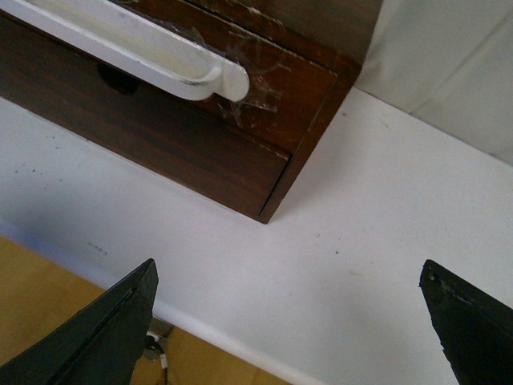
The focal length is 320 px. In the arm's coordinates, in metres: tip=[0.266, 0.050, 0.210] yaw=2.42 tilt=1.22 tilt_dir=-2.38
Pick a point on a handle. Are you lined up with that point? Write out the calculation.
Handle: pixel (102, 28)
Where the gripper would land if lowered straight down: (194, 383)
Error right in the image ≈ -0.113 m
Error up in the image ≈ 0.187 m
Image right, in the arm's axes = (cos(yaw), sin(yaw)) = (cos(2.42), sin(2.42)) = (-0.751, 0.661)
Image up, in the arm's axes = (-sin(yaw), cos(yaw)) = (-0.661, -0.751)
Move = error right × image right + error up × image up = -0.113 × (-0.751, 0.661) + 0.187 × (-0.661, -0.751) = (-0.039, -0.215) m
Target = tip + move = (0.266, 0.050) + (-0.039, -0.215) = (0.227, -0.165) m
Length of the move = √((-0.039)² + (-0.215)²) = 0.219 m
Lined up (within 0.02 m)? 0.219 ≥ 0.02, so no
